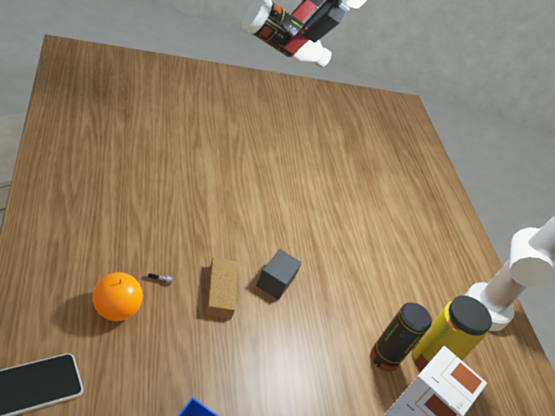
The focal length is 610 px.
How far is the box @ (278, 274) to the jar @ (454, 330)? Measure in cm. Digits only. 30.1
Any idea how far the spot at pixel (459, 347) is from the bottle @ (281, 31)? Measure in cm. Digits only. 57.1
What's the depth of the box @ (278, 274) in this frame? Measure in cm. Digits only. 104.0
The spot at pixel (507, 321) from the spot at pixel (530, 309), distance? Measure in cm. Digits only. 132.3
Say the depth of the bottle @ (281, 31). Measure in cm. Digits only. 92.7
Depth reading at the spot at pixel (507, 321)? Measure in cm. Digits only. 113.6
